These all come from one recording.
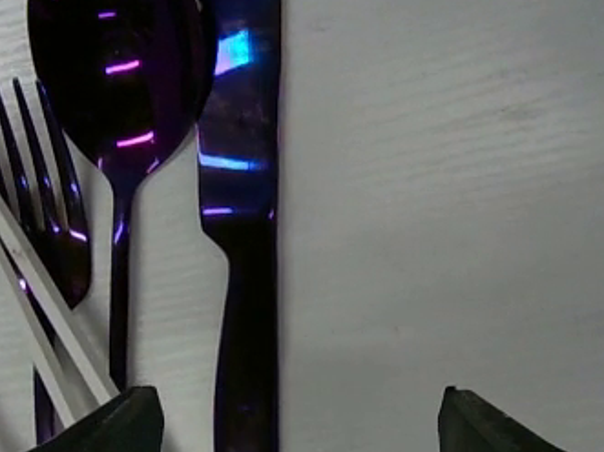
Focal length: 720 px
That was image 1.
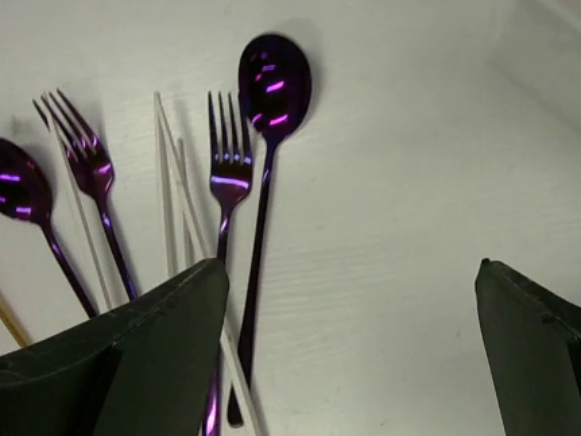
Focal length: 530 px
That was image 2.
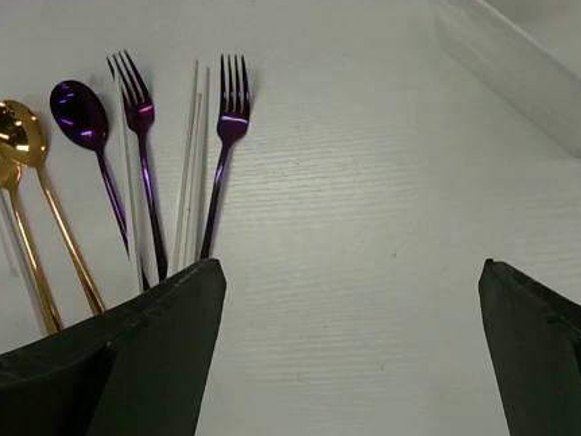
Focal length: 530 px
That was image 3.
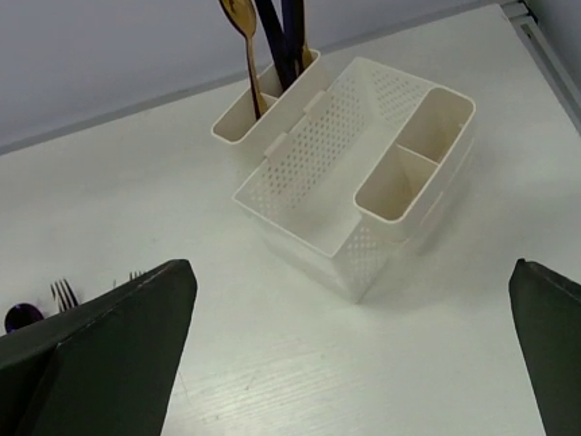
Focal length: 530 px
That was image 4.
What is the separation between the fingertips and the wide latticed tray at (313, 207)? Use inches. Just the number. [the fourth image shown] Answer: 16.7
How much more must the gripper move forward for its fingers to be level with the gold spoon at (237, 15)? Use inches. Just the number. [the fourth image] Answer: 13.8
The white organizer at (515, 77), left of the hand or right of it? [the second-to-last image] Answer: right
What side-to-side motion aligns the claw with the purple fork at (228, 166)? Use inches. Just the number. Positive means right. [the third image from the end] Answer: -2.6
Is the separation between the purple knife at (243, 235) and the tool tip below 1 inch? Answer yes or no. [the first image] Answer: no
